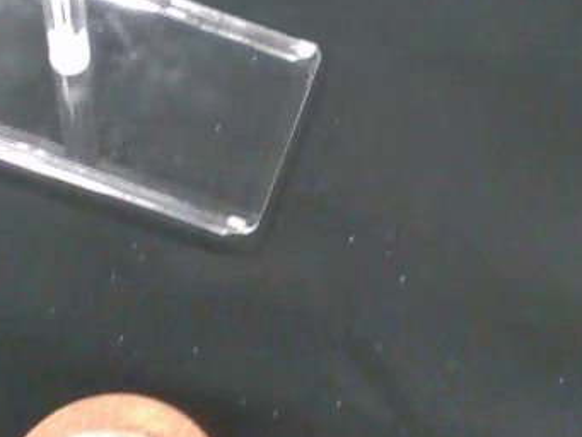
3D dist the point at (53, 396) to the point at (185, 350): 51 mm
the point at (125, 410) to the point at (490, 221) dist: 177 mm
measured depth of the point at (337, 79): 466 mm
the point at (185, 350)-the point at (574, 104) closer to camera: the point at (185, 350)
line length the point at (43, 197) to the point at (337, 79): 139 mm
